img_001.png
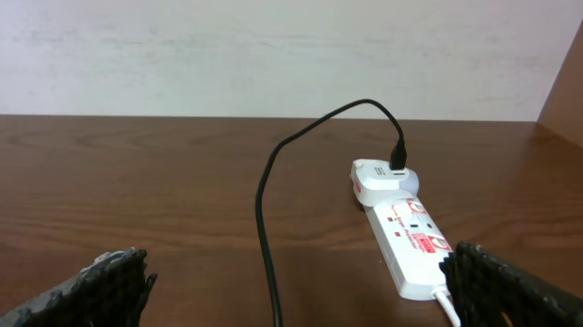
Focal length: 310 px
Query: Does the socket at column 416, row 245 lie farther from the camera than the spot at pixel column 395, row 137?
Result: No
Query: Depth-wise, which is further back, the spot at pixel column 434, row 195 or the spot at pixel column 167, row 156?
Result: The spot at pixel column 167, row 156
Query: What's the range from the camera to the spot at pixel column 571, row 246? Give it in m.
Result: 0.341 meters
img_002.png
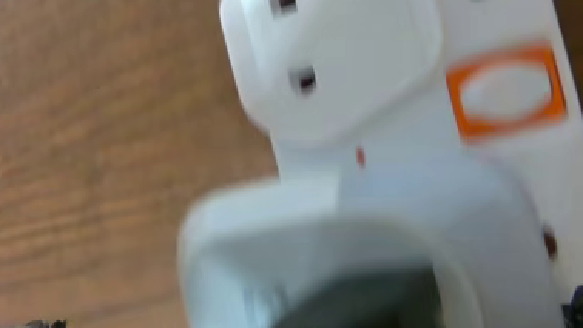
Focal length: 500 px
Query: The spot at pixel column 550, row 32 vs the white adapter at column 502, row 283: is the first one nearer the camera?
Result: No
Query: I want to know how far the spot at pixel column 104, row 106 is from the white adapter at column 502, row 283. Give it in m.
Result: 0.145 meters
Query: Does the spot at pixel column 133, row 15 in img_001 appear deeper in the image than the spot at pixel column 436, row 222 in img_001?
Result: Yes
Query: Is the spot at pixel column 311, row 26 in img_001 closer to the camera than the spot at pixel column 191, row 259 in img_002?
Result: No
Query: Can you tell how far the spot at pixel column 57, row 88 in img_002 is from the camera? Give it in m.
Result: 0.182 meters
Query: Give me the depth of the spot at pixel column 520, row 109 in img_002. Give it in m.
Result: 0.099 meters
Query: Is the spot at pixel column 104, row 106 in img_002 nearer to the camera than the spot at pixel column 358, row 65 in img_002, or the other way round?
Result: The spot at pixel column 358, row 65 in img_002
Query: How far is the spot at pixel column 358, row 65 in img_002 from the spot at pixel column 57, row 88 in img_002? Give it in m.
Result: 0.125 meters
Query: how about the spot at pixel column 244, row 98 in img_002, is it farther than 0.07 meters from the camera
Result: Yes
